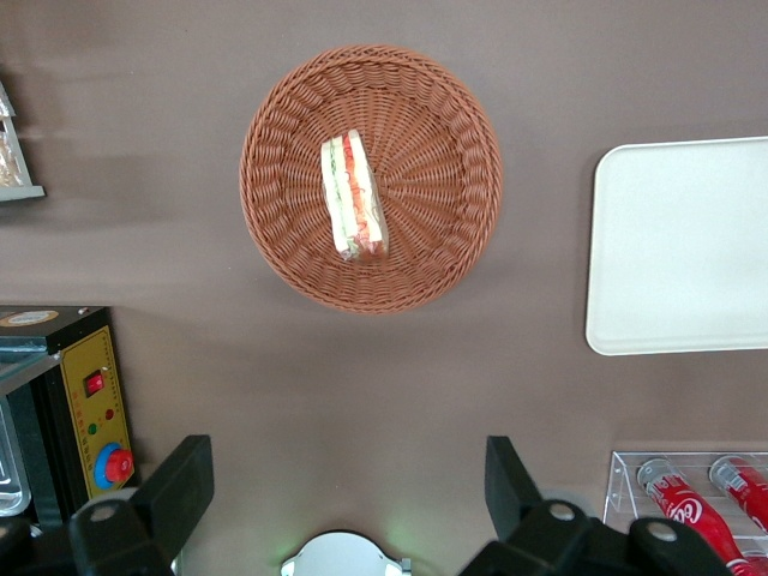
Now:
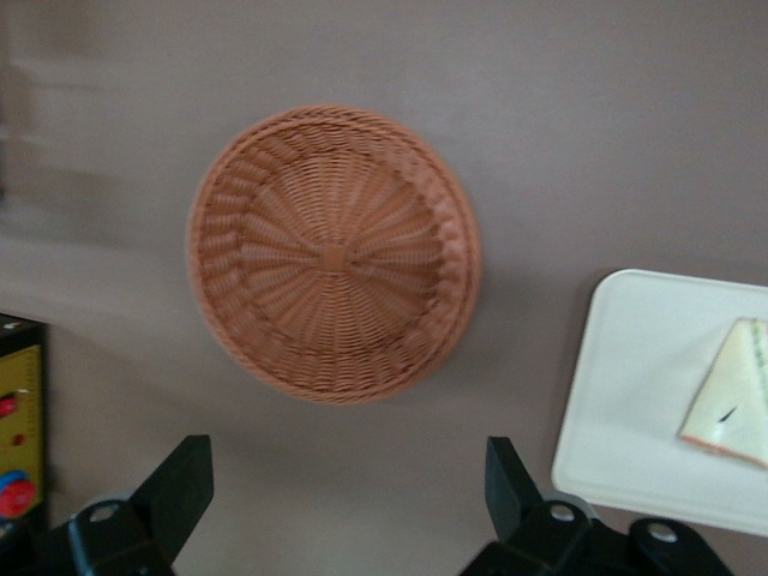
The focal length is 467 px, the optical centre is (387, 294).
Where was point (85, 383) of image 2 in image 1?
[155, 354]
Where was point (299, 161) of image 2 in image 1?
[324, 105]
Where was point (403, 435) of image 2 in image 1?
[454, 334]
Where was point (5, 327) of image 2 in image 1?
[77, 312]
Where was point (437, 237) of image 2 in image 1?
[457, 149]
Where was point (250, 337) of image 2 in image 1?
[308, 272]
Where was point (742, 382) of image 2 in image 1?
[725, 223]
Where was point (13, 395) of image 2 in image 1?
[99, 372]
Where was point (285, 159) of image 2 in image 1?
[311, 105]
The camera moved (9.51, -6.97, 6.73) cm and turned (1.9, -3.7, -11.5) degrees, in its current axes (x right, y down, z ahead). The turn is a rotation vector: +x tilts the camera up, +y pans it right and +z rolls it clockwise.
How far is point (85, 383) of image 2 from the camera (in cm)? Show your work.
Same point in image 1: (155, 354)
Lens distortion: small
Corrected for the turn = (155, 354) rotated by (-1.9, 3.7, 11.5) degrees = (182, 324)
Parallax in x = 182 − 85 = 97 px
Pixels from centre = 182 − 387 = -205 px
Depth = (focal length × move right − pixels from centre × move ahead) ÷ parallax = (467 × 9.51 − (-205) × 6.73) ÷ 97 = (4441.17 − (-1379.65)) ÷ 97 = 5820.82 ÷ 97 = 60.0 cm
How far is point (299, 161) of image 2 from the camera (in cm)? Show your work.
Same point in image 1: (324, 105)
Lens distortion: small
Corrected for the turn = (324, 105) rotated by (-1.9, 3.7, 11.5) degrees = (392, 118)
Parallax in x = 392 − 299 = 93 px
Pixels from centre = 392 − 387 = 5 px
Depth = (focal length × move right − pixels from centre × move ahead) ÷ parallax = (467 × 9.51 − 5 × 6.73) ÷ 93 = (4441.17 − 33.65) ÷ 93 = 4407.52 ÷ 93 = 47.4 cm
